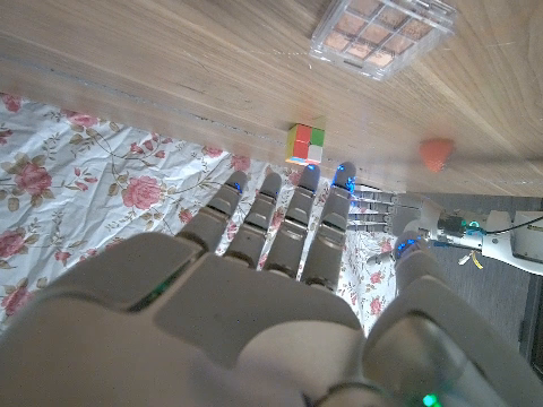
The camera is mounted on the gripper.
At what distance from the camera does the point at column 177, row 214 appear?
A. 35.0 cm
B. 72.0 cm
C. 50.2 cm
B
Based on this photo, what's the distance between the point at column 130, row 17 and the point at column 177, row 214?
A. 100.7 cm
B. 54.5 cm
B
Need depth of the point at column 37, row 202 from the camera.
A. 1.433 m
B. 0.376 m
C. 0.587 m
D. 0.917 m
C
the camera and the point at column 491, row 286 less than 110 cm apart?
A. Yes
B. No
B
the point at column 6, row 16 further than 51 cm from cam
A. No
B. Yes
A
